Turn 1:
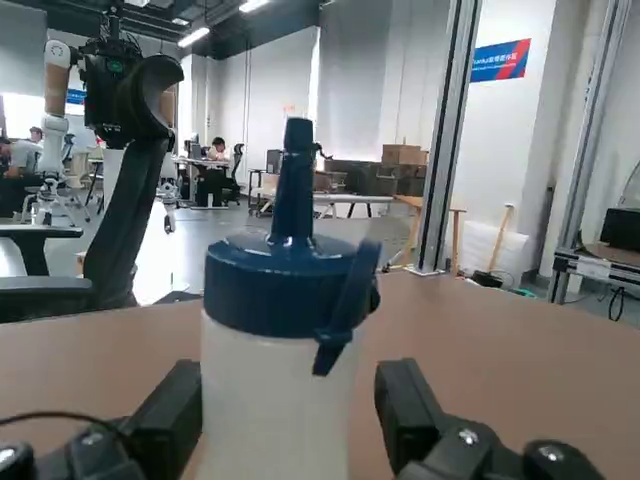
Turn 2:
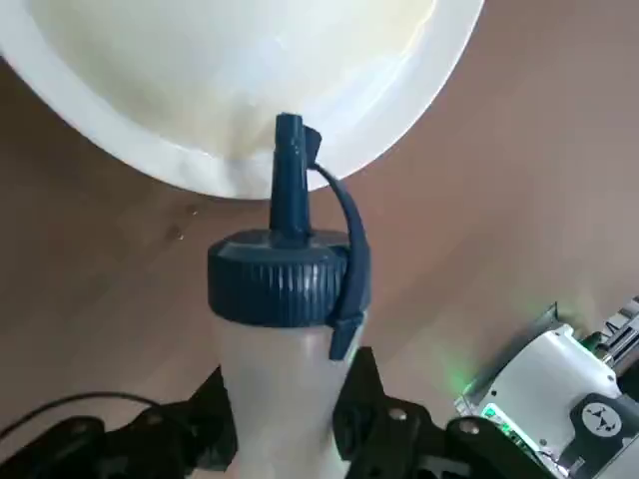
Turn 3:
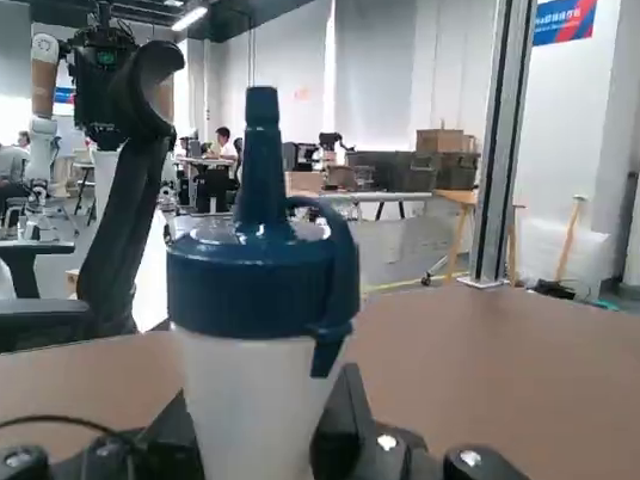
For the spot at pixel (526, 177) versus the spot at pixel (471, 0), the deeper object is the spot at pixel (471, 0).
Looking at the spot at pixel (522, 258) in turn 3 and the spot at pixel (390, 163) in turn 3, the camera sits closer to the spot at pixel (390, 163) in turn 3.
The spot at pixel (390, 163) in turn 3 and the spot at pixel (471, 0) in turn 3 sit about 2.55 m from each other.
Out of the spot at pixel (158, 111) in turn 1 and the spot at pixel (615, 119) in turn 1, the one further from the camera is the spot at pixel (615, 119) in turn 1.
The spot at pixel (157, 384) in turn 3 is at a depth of 0.37 m.
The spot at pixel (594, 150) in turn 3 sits 3.15 m from the camera.
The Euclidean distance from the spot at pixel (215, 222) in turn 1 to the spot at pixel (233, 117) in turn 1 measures 2.14 m.
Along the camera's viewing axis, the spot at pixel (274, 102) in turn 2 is 0.16 m out.
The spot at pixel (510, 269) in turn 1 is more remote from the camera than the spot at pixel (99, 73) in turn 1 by 1.66 m.
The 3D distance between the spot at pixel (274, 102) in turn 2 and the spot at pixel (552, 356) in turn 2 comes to 0.51 m.
